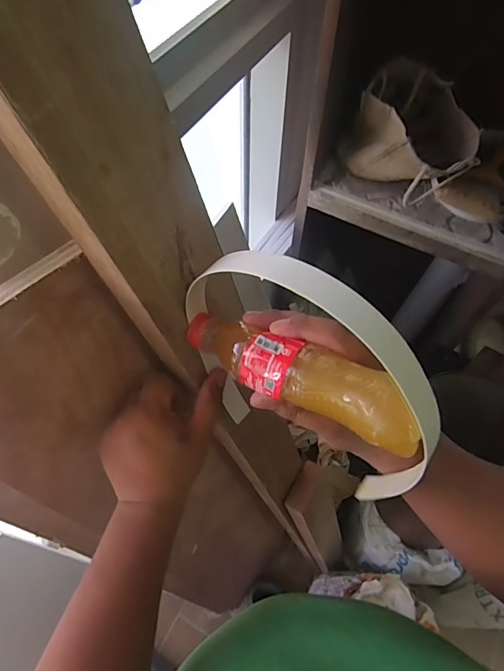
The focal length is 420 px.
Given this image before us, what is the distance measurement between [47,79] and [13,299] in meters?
0.14

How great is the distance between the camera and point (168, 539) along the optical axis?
13.41 inches

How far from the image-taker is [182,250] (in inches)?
11.95

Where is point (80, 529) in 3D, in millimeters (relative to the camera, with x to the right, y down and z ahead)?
(-189, 214, 460)

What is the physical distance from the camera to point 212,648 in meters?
0.34

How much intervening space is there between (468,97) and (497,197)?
1.431ft

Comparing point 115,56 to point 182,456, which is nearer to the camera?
point 115,56

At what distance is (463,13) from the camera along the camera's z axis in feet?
3.15

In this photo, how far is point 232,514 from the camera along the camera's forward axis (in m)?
0.80

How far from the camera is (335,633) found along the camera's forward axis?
287mm

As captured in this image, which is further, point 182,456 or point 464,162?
point 464,162

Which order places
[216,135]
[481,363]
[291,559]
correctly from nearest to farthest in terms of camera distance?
[481,363]
[216,135]
[291,559]

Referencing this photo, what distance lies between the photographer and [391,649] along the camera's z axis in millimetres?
255

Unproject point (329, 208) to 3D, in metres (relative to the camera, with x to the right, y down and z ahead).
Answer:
(0.155, -0.253, 0.830)

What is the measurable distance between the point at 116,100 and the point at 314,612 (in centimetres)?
37.1

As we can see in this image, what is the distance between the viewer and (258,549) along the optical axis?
1.05 meters

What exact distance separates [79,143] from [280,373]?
177 mm

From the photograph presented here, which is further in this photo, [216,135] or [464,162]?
[216,135]

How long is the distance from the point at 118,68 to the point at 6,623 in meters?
1.05

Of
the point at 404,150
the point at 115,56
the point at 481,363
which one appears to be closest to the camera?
the point at 115,56

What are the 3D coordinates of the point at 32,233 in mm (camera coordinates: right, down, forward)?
(-157, -73, 298)

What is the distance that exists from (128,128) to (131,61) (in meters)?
0.03

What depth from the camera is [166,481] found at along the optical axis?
1.113 ft
